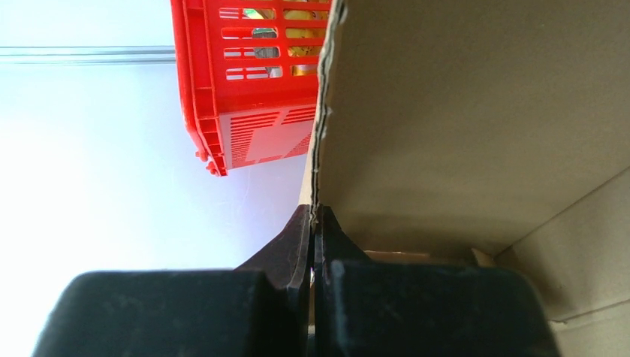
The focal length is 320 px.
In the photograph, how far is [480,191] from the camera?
20.0cm

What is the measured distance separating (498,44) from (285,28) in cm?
17.6

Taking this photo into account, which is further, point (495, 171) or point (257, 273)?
point (495, 171)

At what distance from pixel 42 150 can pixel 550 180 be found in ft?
2.884

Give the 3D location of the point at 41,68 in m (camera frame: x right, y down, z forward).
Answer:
(-0.609, -0.246, 0.704)

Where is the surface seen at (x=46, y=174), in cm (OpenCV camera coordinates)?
(-57.2, -0.8, 67.6)

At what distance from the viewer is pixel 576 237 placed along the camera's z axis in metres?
0.218

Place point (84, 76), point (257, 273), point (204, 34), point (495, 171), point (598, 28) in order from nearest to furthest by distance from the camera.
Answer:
point (257, 273), point (598, 28), point (495, 171), point (204, 34), point (84, 76)

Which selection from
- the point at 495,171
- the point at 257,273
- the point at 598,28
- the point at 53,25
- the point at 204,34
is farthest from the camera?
the point at 53,25

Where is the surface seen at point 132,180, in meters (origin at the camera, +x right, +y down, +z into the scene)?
(-0.408, 0.005, 0.714)

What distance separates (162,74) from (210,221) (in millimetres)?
371

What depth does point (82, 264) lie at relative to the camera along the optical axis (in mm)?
667

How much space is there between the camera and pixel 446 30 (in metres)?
0.112

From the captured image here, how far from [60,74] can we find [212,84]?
0.719m

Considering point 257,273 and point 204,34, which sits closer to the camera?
point 257,273

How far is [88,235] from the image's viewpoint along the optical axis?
678mm

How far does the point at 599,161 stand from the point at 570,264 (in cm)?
8.2

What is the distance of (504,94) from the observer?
0.141m

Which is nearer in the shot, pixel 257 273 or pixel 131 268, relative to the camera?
pixel 257 273

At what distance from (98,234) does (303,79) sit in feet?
2.144

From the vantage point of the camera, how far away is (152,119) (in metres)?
0.743

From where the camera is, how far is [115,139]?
71.8 centimetres

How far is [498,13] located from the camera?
11.0 centimetres
